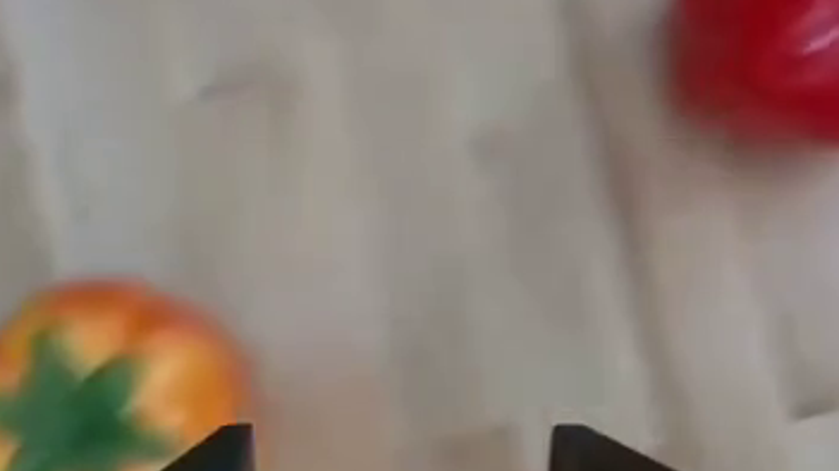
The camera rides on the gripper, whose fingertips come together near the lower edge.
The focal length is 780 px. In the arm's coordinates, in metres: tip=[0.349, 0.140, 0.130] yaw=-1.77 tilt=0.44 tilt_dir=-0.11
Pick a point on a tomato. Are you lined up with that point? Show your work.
Tomato: at (80, 417)
Spot straight below the gripper: (399, 427)
Error right in the image ~ -0.076 m
Error up in the image ~ 0.005 m
Image right, in the arm's axes = (cos(yaw), sin(yaw)) = (cos(-1.77), sin(-1.77)) = (-0.198, -0.980)
Image up, in the arm's axes = (-sin(yaw), cos(yaw)) = (0.980, -0.198)
Move = error right * image right + error up * image up = -0.076 * (-0.198, -0.980) + 0.005 * (0.980, -0.198) = (0.020, 0.073) m
Target = tip + move = (0.349, 0.140) + (0.020, 0.073) = (0.369, 0.213) m
Length of the move = sqrt(0.020**2 + 0.073**2) = 0.076 m
Lined up (within 0.02 m)? 0.076 >= 0.02, so no
